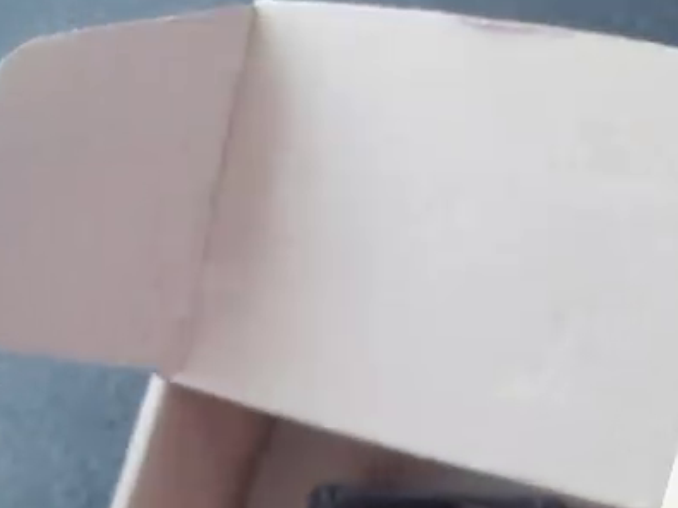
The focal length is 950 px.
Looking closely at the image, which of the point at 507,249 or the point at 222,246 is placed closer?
the point at 507,249

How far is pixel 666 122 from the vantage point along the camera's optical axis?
0.824 feet

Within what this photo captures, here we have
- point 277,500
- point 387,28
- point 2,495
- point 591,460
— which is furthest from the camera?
point 2,495

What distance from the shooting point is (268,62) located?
298 mm

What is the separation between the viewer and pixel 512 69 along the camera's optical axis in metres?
0.270

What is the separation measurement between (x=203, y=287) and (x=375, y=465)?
110 mm

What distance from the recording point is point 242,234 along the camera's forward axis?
0.295 metres

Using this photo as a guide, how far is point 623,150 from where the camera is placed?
255 millimetres

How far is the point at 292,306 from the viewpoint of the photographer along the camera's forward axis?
0.287 meters

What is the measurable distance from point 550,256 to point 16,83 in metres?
0.157

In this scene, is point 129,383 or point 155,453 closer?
point 155,453

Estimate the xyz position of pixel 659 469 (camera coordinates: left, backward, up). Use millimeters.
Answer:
(-88, -240, -58)

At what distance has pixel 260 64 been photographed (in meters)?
0.299

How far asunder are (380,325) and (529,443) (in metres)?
0.056

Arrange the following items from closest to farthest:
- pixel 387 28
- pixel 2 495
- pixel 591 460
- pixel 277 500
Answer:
pixel 591 460 → pixel 387 28 → pixel 277 500 → pixel 2 495

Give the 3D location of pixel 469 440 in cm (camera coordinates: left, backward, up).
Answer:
(-3.7, -26.2, -5.2)

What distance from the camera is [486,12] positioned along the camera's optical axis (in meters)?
0.398

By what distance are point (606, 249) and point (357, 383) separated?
8.3 cm

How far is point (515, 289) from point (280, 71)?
0.102 meters

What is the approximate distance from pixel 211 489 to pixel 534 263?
15.8cm

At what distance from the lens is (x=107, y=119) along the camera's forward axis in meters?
0.264

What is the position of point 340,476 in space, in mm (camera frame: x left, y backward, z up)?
(-1, -365, -87)

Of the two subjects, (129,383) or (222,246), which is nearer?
(222,246)
